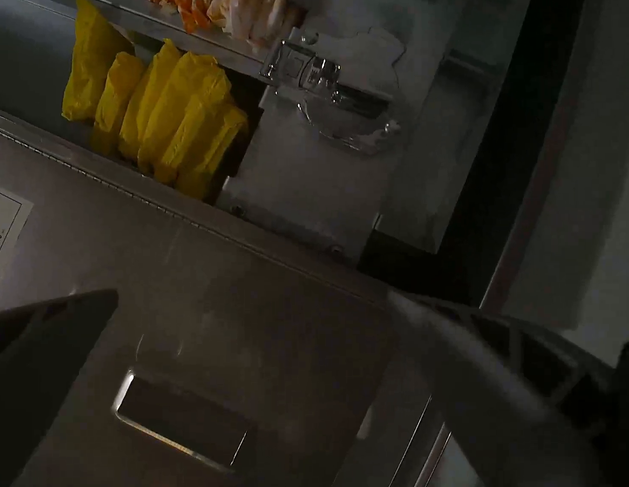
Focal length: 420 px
What's the camera's distance to the spot at pixel (90, 403)?
25.7 cm.
What's the camera's distance to the spot at pixel (26, 387)?
7.3 cm.
What's the camera's distance to the spot at pixel (106, 24)?
26.0 cm.
What's the camera's distance to the spot at pixel (429, 74)?
26.9 cm.
What's the camera's distance to the spot at pixel (387, 356)?
28.5 cm.
What's the camera's distance to the spot at pixel (462, 77)?
27.1 cm.
Find the real distance, not the image one, between the spot at pixel (26, 387) and the spot at pixel (462, 77).
28.8 cm.
Estimate depth: the spot at pixel (11, 187).
25.6 cm.
